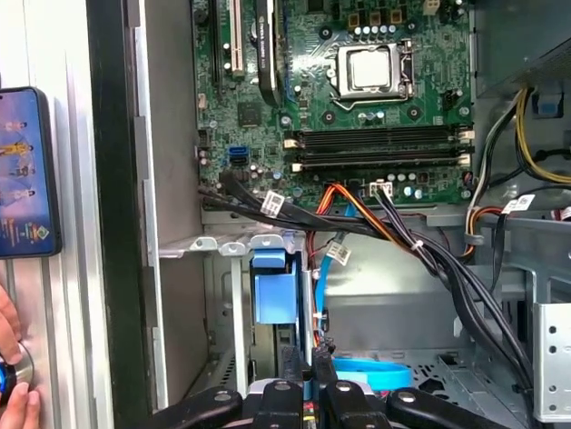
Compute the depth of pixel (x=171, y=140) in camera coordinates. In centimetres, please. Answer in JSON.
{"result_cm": 26.0}
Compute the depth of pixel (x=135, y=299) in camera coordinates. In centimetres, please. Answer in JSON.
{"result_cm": 17.7}
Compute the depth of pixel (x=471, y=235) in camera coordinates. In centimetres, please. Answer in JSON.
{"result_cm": 29.2}
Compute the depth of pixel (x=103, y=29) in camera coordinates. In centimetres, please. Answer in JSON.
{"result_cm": 17.3}
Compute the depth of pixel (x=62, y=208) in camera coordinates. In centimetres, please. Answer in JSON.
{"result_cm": 35.9}
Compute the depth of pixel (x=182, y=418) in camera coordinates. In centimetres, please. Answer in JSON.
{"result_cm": 9.4}
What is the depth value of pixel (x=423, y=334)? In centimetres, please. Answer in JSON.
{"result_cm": 34.1}
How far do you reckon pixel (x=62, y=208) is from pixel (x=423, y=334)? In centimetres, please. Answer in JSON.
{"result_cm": 37.8}
